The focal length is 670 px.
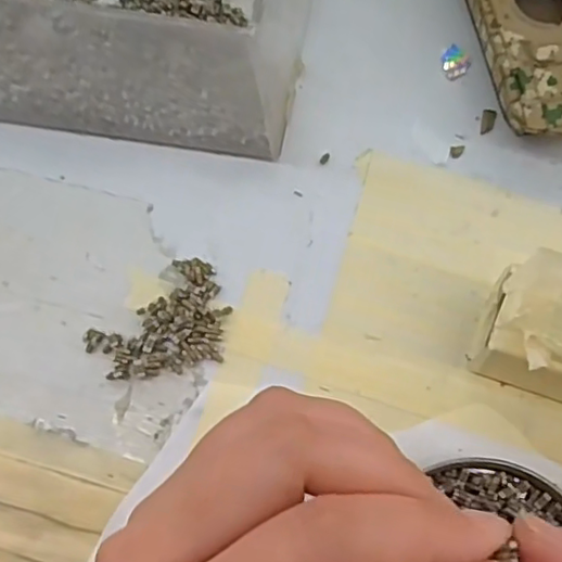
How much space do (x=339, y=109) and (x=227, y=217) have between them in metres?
0.061

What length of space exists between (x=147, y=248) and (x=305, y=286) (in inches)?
2.37

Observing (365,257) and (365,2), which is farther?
(365,2)

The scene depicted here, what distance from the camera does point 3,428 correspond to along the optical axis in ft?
0.787

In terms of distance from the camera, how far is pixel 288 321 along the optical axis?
241mm

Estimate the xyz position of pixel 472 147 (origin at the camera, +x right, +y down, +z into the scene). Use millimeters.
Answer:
(73, -51, 258)

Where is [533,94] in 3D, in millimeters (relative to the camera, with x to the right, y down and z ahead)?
(89, -66, 237)

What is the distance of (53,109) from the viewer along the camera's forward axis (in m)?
0.265

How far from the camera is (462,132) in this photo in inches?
10.24

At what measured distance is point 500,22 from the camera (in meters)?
0.246

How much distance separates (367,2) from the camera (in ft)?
0.942

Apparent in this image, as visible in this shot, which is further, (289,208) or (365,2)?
(365,2)

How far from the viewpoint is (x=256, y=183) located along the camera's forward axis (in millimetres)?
262

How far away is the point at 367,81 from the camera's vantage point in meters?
0.274

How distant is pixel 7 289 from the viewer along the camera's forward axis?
25.9 cm

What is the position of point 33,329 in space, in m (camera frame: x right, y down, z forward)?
(-0.087, 0.018, 0.251)

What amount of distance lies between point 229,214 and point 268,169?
0.90 inches

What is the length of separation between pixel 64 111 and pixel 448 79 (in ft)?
0.475

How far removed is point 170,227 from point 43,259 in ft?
0.154

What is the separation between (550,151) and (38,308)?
0.197 metres
